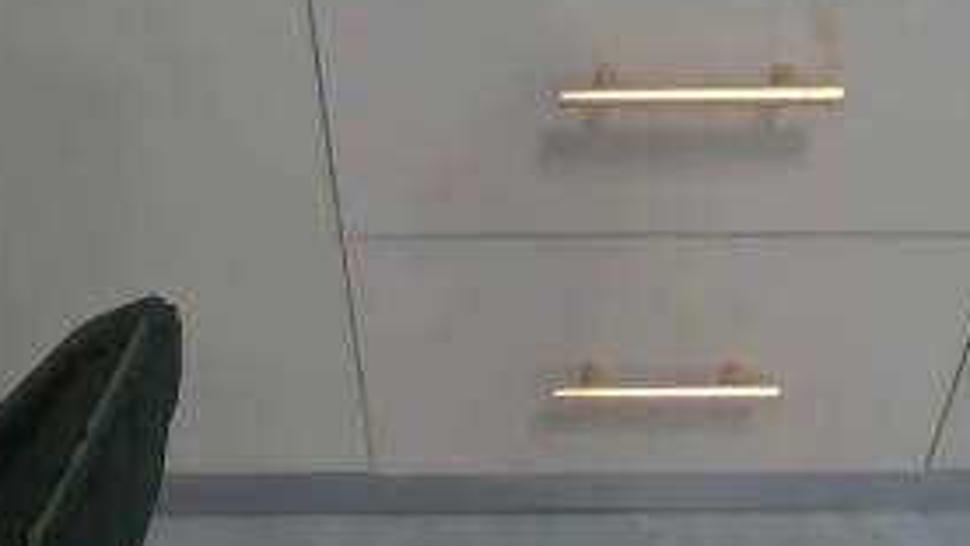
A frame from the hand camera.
The longest visible dimension of the drawer at (835, 316) is 0.40 m.
When the gold handle at (789, 92) and the drawer at (835, 316) are compared by camera distance, the farther is the drawer.
